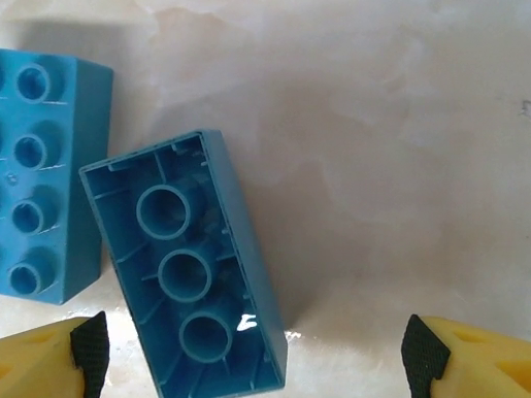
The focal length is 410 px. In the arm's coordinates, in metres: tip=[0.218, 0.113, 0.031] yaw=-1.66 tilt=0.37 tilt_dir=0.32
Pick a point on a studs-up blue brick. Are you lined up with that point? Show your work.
Studs-up blue brick: at (14, 190)
Where the gripper would land: (258, 323)
Gap right in the picture ≈ -0.062 m
Gap up in the picture ≈ 0.034 m
Picture right, in the arm's axes = (cos(yaw), sin(yaw)) = (cos(-1.66), sin(-1.66)) = (-0.089, -0.996)
Picture up, in the arm's axes = (-sin(yaw), cos(yaw)) = (0.996, -0.089)
Move = gap right × picture right + gap up × picture up = -0.062 × (-0.089, -0.996) + 0.034 × (0.996, -0.089) = (0.039, 0.059) m
Target = tip + move = (0.218, 0.113) + (0.039, 0.059) = (0.257, 0.172) m
Length of the move = √(0.039² + 0.059²) = 0.071 m
Lined up (within 0.02 m)? 0.071 ≥ 0.02, so no
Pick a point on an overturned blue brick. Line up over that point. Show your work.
Overturned blue brick: at (185, 272)
Where the gripper would land: (258, 323)
Gap right in the picture ≈ -0.019 m
Gap up in the picture ≈ 0.011 m
Picture right, in the arm's axes = (cos(yaw), sin(yaw)) = (cos(-1.66), sin(-1.66)) = (-0.089, -0.996)
Picture up, in the arm's axes = (-sin(yaw), cos(yaw)) = (0.996, -0.089)
Move = gap right × picture right + gap up × picture up = -0.019 × (-0.089, -0.996) + 0.011 × (0.996, -0.089) = (0.013, 0.018) m
Target = tip + move = (0.218, 0.113) + (0.013, 0.018) = (0.231, 0.131) m
Length of the move = √(0.013² + 0.018²) = 0.022 m
Lined up before the move (within 0.02 m)? 0.022 ≥ 0.02, so no
